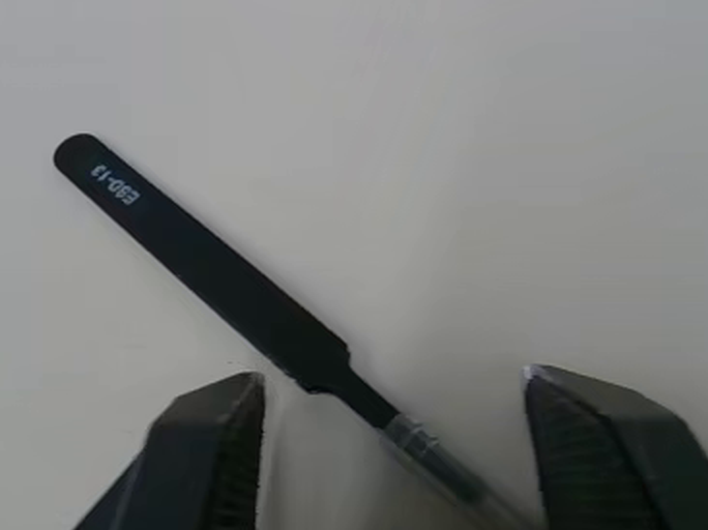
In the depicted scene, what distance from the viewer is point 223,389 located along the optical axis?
0.264 ft

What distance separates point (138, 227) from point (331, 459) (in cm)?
5.0

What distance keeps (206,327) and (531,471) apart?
0.168ft

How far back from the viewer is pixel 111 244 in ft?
0.408

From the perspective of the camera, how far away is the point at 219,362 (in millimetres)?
111

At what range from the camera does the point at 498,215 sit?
117 mm

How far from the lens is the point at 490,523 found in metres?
0.095

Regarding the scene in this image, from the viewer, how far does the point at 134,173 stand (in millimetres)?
129

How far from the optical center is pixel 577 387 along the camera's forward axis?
0.274 feet

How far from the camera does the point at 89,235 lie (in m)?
0.126

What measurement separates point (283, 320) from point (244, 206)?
0.92 inches

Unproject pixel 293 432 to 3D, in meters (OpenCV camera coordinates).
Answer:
(-0.009, 0.023, 0.105)

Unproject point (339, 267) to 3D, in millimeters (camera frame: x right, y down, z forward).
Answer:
(-2, 1, 117)

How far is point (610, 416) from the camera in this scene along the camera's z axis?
73mm

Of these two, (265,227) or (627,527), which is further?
(265,227)

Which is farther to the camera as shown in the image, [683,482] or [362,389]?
[362,389]

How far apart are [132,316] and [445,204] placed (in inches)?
2.03

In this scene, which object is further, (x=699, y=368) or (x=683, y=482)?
(x=699, y=368)

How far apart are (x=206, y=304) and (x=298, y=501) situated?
0.033 meters

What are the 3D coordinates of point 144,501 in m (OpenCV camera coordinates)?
(-0.018, 0.021, 0.064)

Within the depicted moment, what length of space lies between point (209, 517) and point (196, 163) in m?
0.078
